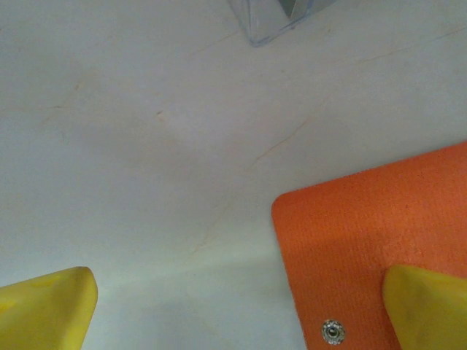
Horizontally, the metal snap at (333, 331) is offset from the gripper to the right.
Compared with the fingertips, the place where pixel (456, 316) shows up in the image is lower.
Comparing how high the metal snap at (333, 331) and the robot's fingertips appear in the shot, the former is lower.
